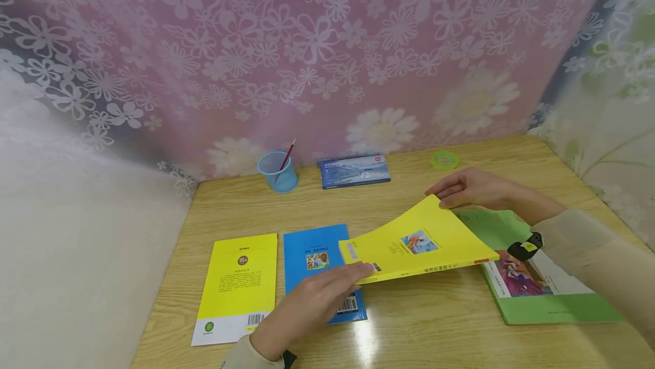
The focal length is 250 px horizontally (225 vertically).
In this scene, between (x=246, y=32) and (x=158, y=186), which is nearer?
(x=246, y=32)

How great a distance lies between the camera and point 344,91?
0.517 m

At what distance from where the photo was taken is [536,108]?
603mm

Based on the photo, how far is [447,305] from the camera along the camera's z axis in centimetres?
44.9

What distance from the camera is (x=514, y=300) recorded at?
1.364 ft

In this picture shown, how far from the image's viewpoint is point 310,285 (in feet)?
1.179

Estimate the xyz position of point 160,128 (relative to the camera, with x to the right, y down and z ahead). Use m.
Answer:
(-0.377, -0.147, 0.579)

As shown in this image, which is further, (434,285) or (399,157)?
(399,157)

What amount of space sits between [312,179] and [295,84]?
293 millimetres

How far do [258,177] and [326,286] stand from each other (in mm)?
496

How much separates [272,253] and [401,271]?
0.304 meters

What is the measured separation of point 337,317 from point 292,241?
7.85 inches

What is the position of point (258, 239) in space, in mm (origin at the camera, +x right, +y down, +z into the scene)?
(-154, 149, 607)

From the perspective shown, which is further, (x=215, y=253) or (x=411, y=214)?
(x=215, y=253)

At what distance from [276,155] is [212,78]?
27.2 centimetres

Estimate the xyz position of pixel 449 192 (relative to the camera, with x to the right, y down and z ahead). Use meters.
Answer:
(0.255, 0.016, 0.487)

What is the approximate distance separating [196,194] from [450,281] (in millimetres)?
722

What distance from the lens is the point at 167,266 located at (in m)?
0.609

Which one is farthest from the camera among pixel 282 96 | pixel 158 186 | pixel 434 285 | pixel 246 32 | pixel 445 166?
pixel 445 166

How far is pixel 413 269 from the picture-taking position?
389 millimetres

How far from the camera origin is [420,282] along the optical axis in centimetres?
47.6

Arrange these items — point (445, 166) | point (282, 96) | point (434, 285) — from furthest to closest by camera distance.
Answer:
point (445, 166) > point (282, 96) > point (434, 285)

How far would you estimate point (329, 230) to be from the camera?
585mm
